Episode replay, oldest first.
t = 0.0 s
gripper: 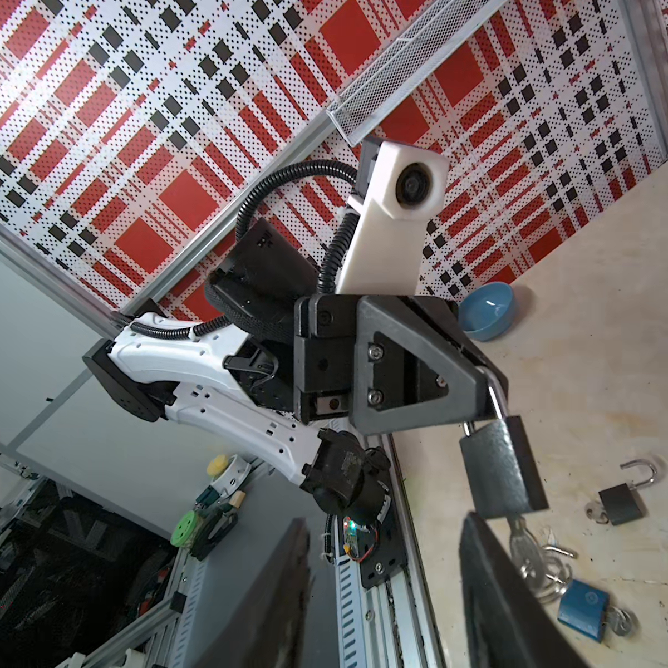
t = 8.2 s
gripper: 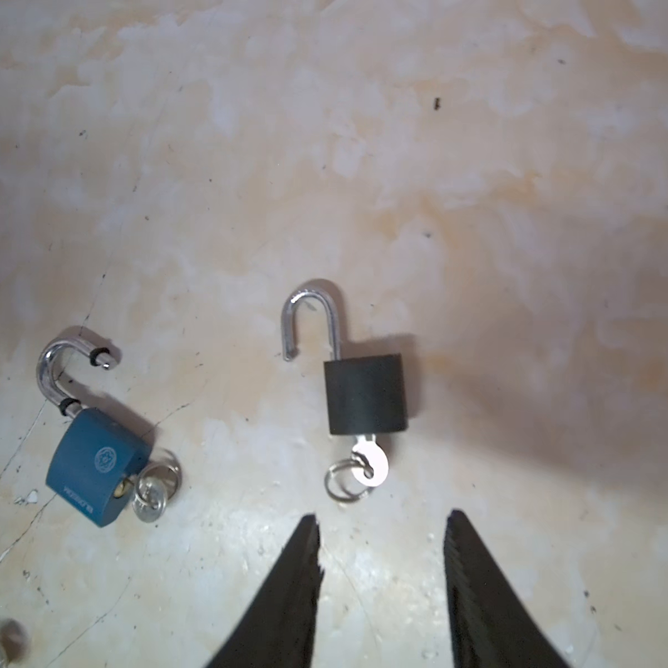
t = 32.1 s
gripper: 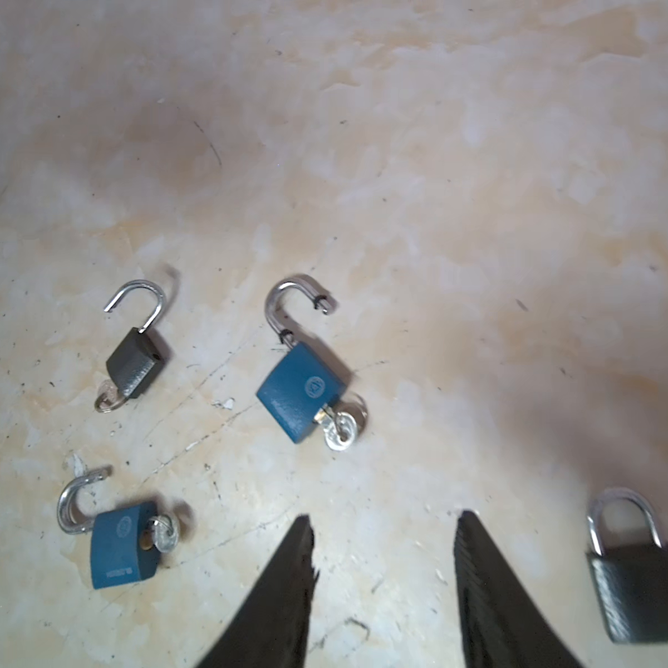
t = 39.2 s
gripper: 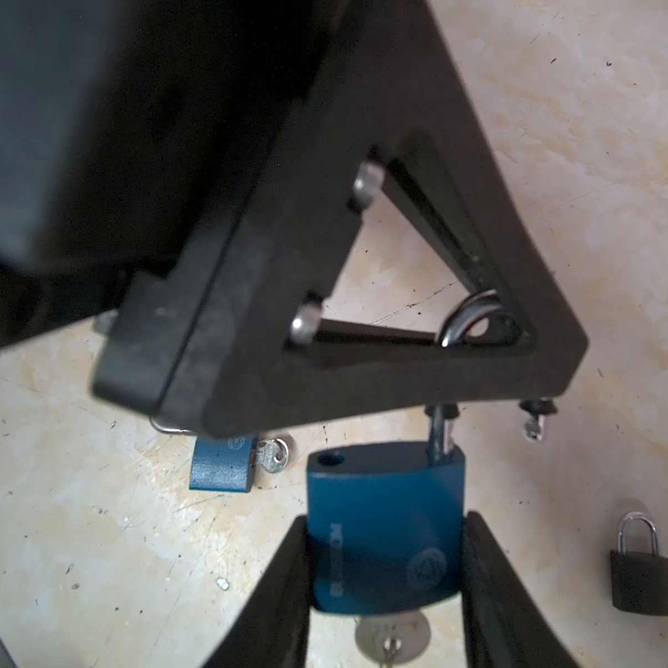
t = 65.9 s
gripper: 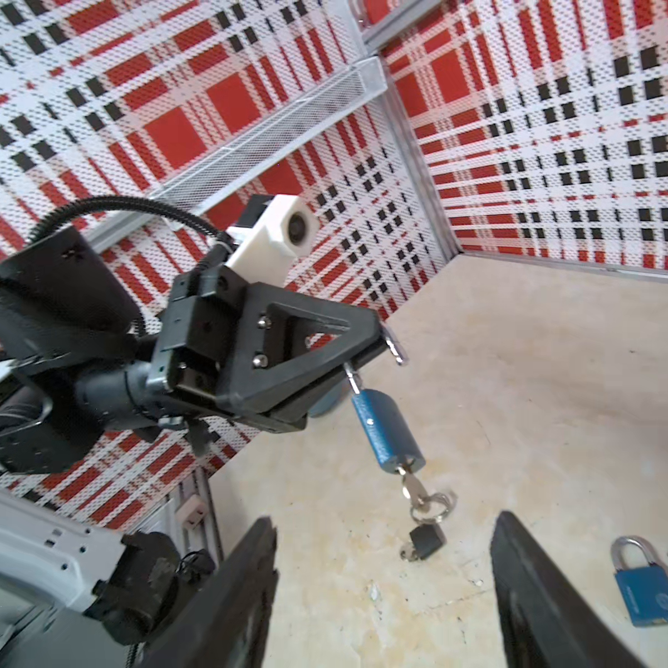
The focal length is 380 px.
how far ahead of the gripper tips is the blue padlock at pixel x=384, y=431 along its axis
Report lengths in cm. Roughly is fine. Looks like 7 cm.
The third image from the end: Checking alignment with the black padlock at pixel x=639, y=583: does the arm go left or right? Right, no doubt.
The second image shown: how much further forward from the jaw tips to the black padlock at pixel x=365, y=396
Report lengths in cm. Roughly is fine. Looks like 6 cm.
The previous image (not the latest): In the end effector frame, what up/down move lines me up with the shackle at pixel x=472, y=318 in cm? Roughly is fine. You need 5 cm up.
